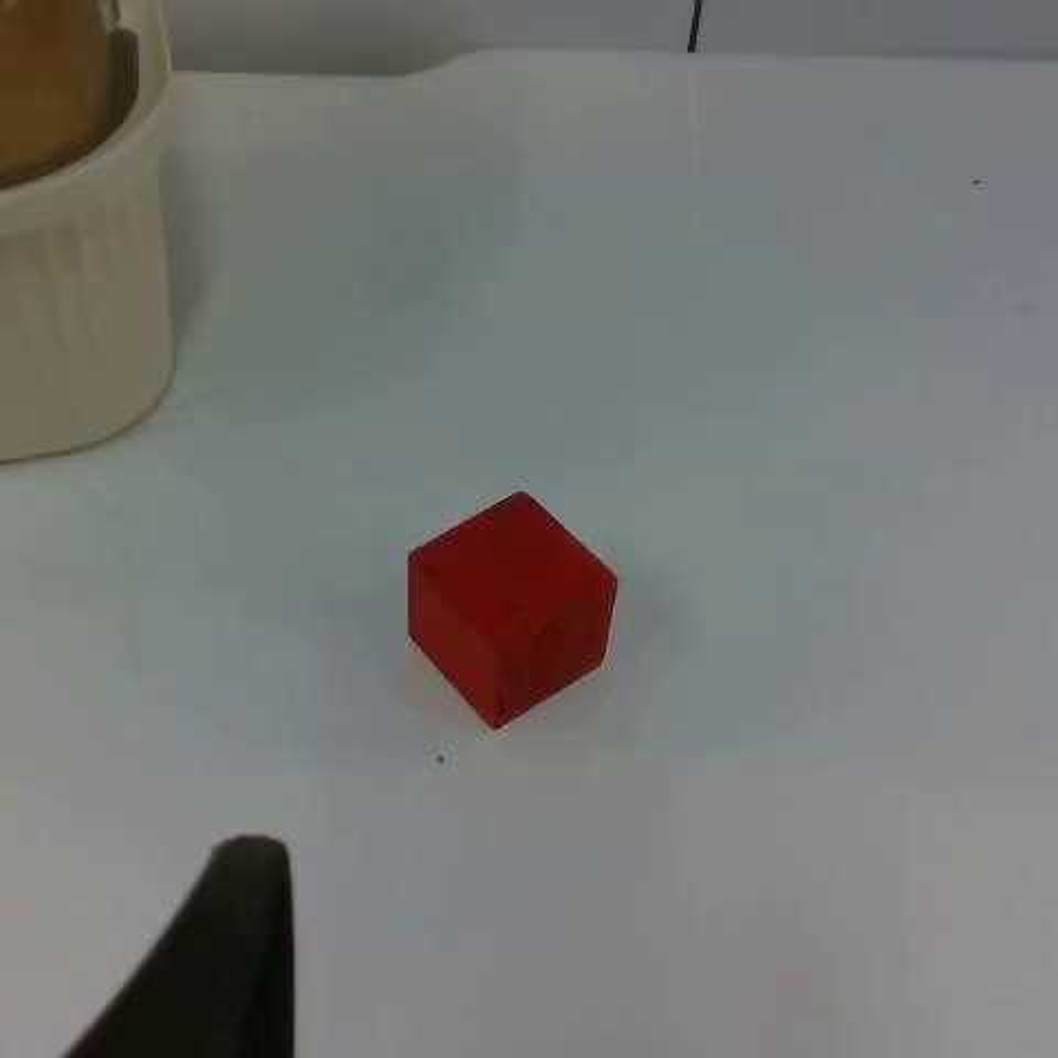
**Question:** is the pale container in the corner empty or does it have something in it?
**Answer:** it has something brownish in it.

**Question:** Please tell me the depth of the red block located at (512, 607) as seen from the camera. Answer in metres. Number only.
**Answer:** 0.43

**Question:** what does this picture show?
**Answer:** it shows a red block on a whitish surface, with part of a pale container and a dark gripper finger at the edges.

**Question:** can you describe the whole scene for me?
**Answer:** a red cube with some dark scuffs sits near the middle of a smooth, pale surface. part of an off-white ribbed container with something brownish in it shows at the top left. a dark gripper finger pokes in from the bottom left.

**Question:** From this photo, how wide is the red block located at (512, 607)? Answer in metres. Number only.
**Answer:** 0.07

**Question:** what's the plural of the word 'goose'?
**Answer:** geese

